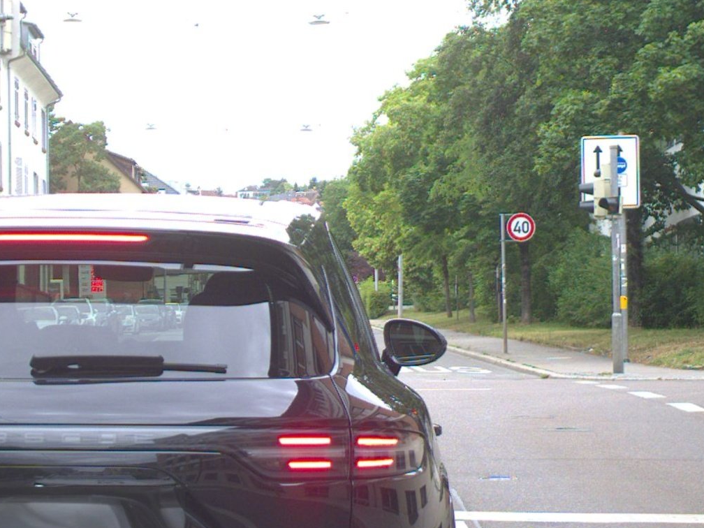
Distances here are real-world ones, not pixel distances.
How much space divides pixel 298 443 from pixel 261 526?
0.67 ft

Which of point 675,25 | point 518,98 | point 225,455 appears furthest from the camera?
point 518,98

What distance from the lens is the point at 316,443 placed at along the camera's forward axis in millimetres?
5378

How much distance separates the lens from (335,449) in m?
5.48

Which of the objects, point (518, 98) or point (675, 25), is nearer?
point (675, 25)

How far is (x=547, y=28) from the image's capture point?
5400 cm

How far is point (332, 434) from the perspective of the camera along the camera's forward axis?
17.8 feet

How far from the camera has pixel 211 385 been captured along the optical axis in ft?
17.8

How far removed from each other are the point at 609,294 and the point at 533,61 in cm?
1419

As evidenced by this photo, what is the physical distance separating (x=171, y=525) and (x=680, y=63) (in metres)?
37.3

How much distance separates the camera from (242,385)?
5316 millimetres

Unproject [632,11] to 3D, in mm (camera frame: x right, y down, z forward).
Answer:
(5104, -4576, 43698)

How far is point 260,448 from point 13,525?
0.58 m

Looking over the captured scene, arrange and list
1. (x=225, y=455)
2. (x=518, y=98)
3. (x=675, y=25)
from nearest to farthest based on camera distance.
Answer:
(x=225, y=455) < (x=675, y=25) < (x=518, y=98)

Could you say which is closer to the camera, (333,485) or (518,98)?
(333,485)

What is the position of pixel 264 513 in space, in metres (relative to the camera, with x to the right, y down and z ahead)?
(-0.20, 0.55, 5.33)

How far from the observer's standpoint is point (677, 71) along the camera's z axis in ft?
138

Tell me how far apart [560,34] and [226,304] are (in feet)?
135

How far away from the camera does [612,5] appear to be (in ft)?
146

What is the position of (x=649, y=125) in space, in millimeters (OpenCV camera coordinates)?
(5399, -2500, 43509)

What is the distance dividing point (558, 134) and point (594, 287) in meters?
20.1

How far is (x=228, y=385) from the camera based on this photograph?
5398 millimetres

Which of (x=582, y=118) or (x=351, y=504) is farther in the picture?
(x=582, y=118)
